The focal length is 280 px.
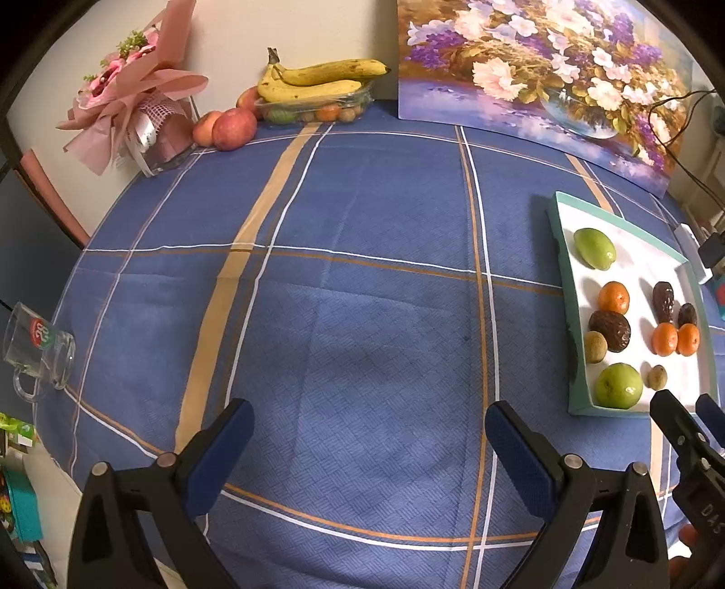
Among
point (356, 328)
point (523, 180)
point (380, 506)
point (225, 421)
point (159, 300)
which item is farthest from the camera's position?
point (523, 180)

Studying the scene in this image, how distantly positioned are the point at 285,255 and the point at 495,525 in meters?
0.276

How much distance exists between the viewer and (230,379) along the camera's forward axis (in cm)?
19.3

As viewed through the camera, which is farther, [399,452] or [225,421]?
[399,452]

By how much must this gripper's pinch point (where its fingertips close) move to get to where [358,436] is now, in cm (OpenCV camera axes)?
(-0.5, 4.3, 4.3)

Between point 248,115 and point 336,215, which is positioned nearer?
point 336,215

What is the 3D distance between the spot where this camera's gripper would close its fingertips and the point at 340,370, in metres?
0.066

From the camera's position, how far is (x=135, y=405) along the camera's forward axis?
0.184 metres

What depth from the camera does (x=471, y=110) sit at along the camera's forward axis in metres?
0.314

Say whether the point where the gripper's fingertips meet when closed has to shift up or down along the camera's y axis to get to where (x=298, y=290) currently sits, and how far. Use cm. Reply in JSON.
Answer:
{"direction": "up", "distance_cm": 5.8}

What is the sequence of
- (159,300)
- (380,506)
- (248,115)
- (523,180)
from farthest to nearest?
1. (248,115)
2. (523,180)
3. (159,300)
4. (380,506)

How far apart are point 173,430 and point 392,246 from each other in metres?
0.247

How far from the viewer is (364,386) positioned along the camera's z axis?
188 millimetres

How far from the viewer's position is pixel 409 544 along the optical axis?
13.6 cm

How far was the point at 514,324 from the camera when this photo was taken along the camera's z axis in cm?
20.1

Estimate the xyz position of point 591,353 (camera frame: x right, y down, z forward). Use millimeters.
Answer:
(179, 28, 168)

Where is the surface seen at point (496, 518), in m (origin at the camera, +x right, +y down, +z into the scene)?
(0.089, 0.137, 0.138)

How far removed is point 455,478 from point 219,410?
177 millimetres

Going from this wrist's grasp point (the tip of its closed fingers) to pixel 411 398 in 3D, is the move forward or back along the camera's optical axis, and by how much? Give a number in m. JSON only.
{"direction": "forward", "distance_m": 0.052}

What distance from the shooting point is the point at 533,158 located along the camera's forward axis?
29.9cm

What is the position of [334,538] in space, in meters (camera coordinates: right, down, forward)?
(-0.021, 0.145, 0.141)

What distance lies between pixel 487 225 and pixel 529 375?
0.484 ft

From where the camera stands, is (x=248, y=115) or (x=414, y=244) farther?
(x=248, y=115)

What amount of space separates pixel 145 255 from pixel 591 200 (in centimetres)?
58.6

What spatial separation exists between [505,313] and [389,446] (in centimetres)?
13.6

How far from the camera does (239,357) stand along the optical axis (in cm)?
20.1

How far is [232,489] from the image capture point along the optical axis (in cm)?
15.7
